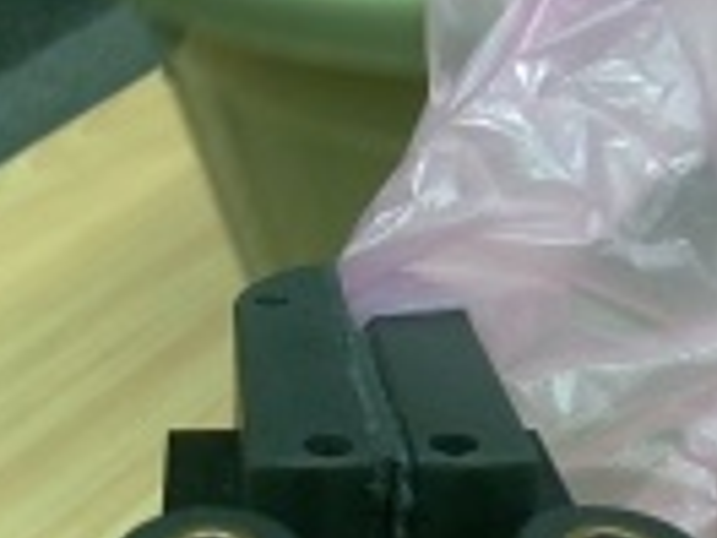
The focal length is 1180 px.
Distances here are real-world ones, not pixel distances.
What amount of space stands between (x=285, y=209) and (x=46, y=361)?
214 mm

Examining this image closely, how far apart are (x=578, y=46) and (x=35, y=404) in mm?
297

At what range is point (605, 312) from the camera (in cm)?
10.2

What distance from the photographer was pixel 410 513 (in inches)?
3.23

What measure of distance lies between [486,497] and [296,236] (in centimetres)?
12.9

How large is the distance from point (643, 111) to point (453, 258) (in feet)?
0.07

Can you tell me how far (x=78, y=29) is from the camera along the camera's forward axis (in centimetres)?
190.1

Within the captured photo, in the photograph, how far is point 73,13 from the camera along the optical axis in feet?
6.37

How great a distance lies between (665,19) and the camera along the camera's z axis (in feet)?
0.37

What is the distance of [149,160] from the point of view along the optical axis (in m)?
0.47

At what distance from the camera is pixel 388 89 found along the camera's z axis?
0.541 ft

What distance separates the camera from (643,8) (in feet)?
0.38

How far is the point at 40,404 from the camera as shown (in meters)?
0.38

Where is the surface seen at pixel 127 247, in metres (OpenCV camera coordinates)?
(-0.086, -0.008, 0.430)

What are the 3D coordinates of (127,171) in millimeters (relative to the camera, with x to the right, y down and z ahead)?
(-93, -39, 467)

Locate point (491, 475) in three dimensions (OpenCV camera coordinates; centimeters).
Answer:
(0.9, 1.4, 8.1)

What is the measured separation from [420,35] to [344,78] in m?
0.02
